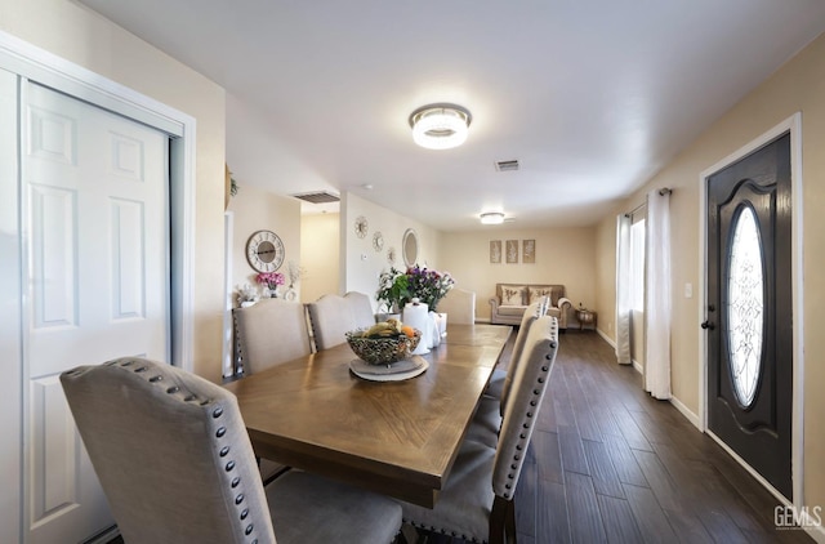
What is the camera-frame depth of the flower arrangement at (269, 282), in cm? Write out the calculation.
Opposite edges: (253, 279), (285, 279)
Actual span parallel to the image plane ≈ 40.1 cm
Span in pixels = 285 - 253 = 32 px
Focal length ≈ 320 px
Depth = focal length · actual span / span in pixels = 320 · 40.1 / 32 = 401.0 cm
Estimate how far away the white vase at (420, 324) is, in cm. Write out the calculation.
Opposite edges: (410, 302), (425, 354)
Actual span parallel to the image plane ≈ 30.7 cm
Span in pixels = √((425 - 410)² + (354 - 302)²) = 54 px
Depth = focal length · actual span / span in pixels = 320 · 30.7 / 54 = 181.9 cm
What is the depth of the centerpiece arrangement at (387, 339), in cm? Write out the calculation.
Opposite edges: (354, 354), (419, 332)
Actual span parallel to the image plane ≈ 29.8 cm
Span in pixels = √((419 - 354)² + (354 - 332)²) = 69 px
Depth = focal length · actual span / span in pixels = 320 · 29.8 / 69 = 138.2 cm
